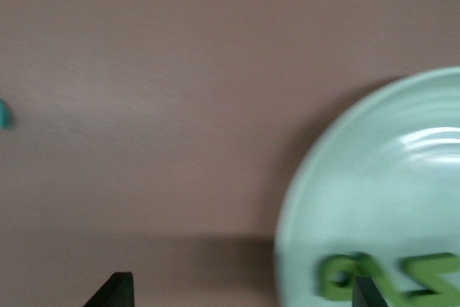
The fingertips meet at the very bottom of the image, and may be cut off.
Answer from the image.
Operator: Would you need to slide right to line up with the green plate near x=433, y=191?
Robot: yes
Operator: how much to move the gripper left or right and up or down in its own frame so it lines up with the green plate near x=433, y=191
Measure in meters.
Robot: right: 0.105 meters, up: 0.035 meters
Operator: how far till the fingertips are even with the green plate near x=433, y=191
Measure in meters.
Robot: 0.051 meters
